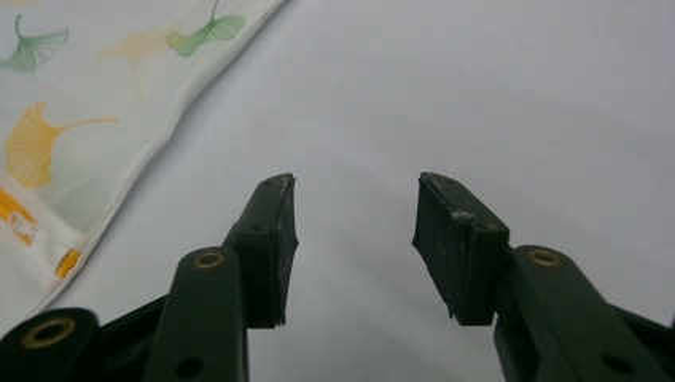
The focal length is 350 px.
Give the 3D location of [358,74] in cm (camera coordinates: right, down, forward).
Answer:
(1.2, -6.5, 19.2)

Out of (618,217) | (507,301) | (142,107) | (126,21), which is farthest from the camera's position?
(126,21)

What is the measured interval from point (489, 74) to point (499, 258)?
0.14 metres

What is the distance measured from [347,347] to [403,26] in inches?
6.90

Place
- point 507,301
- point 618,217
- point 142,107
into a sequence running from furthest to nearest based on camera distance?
point 142,107 → point 618,217 → point 507,301

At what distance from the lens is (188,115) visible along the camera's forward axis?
0.20m

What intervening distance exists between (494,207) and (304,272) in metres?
0.09

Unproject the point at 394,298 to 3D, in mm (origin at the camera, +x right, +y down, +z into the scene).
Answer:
(24, 44, 143)

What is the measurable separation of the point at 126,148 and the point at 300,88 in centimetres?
10.1

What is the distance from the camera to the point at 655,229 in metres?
0.14

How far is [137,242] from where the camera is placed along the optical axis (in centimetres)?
16.6

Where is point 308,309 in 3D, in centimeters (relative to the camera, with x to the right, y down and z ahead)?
(-1.2, 5.0, 14.4)

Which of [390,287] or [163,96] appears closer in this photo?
[390,287]

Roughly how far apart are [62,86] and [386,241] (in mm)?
224

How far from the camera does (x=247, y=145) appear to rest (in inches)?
7.14

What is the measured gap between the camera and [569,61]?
0.18m

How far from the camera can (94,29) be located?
23.9 centimetres

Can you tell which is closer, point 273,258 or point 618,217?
point 273,258

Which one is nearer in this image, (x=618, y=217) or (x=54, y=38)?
(x=618, y=217)

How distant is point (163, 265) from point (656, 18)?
0.912ft

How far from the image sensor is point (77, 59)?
228 mm

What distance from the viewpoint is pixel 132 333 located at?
62 mm

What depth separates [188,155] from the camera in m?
0.18
